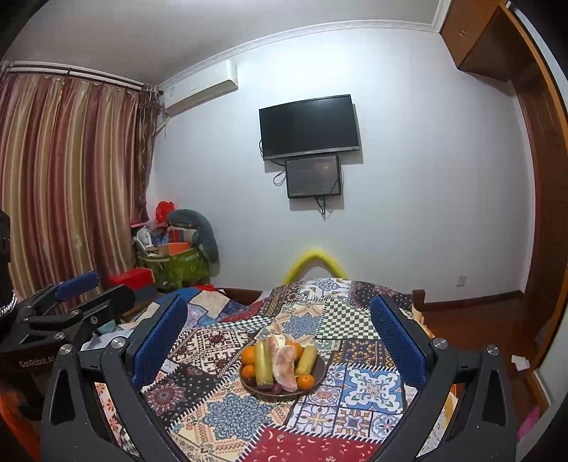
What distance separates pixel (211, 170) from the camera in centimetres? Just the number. 185
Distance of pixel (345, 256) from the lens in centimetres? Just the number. 160
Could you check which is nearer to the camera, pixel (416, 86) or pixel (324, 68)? pixel (416, 86)
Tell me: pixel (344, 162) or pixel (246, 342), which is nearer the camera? pixel (246, 342)
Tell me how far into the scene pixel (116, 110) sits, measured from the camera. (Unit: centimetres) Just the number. 149
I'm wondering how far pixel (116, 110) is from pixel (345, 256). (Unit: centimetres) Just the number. 255
